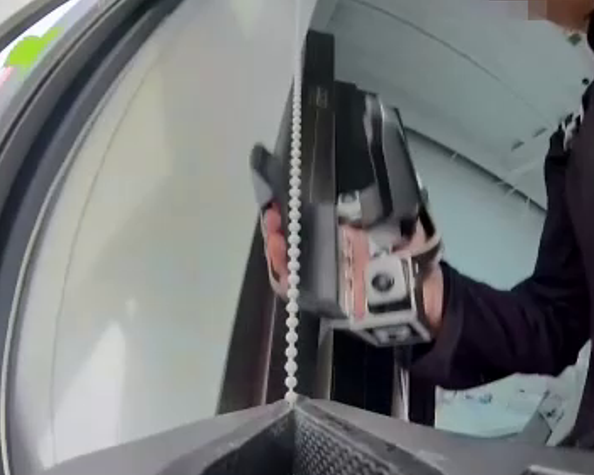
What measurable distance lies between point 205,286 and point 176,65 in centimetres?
32.7

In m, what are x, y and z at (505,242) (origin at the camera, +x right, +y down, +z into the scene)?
(1.844, -0.019, 1.943)

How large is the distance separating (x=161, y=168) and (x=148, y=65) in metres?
0.193

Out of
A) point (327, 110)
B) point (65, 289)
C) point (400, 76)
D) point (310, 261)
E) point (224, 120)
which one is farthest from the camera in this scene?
point (400, 76)

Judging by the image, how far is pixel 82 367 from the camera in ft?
0.624

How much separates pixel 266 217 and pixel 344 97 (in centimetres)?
58.1

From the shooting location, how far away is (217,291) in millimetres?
250

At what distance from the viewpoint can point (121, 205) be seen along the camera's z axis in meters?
0.249

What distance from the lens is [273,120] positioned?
329 mm

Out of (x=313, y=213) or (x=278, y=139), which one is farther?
(x=278, y=139)

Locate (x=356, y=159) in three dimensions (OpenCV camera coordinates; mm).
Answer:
(128, -171, 553)

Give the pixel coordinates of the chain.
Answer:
(291,225)

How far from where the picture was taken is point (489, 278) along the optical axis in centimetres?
177.5

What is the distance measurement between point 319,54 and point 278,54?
173 millimetres

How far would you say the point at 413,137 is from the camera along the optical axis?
1.961 m

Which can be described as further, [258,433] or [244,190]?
[244,190]

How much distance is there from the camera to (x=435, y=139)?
1864 millimetres

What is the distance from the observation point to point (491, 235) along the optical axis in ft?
6.267
